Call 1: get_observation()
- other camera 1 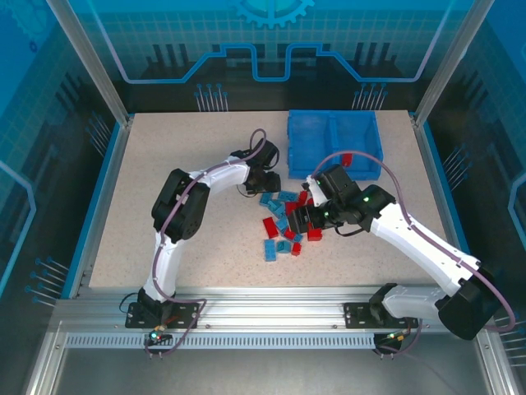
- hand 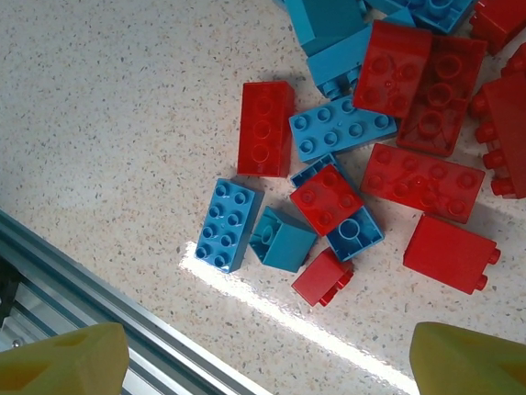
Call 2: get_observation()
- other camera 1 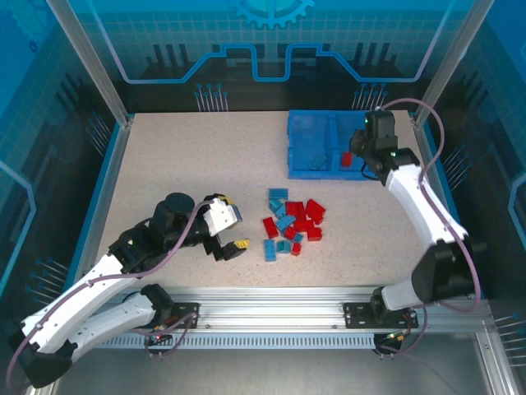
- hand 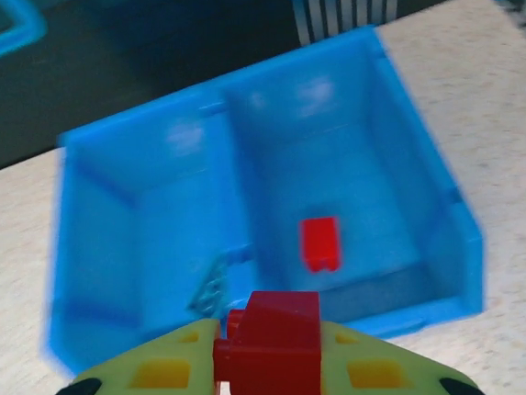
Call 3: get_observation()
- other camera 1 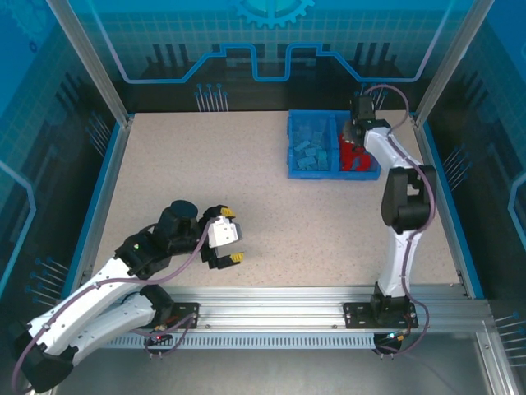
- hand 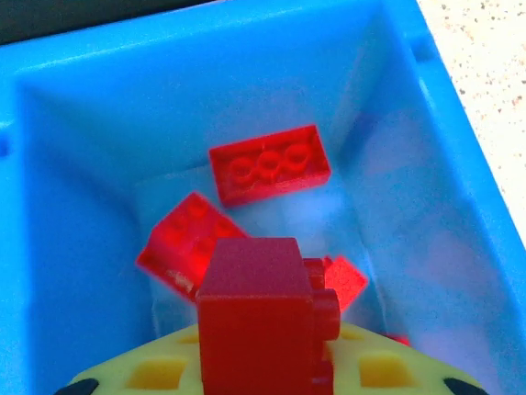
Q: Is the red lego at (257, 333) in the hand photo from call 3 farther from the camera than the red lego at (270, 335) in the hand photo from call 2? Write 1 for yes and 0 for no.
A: 0
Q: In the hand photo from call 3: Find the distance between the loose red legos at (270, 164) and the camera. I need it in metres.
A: 0.204 m
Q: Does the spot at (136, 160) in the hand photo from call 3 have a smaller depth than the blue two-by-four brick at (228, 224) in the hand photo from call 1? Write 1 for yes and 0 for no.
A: 1
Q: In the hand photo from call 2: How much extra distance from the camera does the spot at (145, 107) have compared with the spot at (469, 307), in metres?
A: 0.090 m
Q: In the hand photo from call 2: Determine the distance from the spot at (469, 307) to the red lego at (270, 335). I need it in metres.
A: 0.219 m
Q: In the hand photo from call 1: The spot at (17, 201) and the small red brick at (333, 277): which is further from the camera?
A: The spot at (17, 201)
